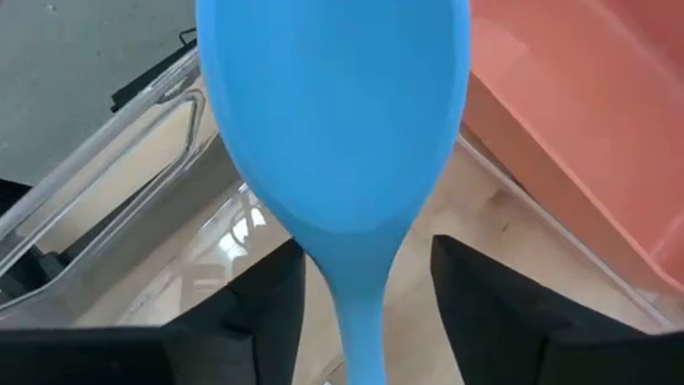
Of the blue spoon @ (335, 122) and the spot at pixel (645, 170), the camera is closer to the blue spoon @ (335, 122).
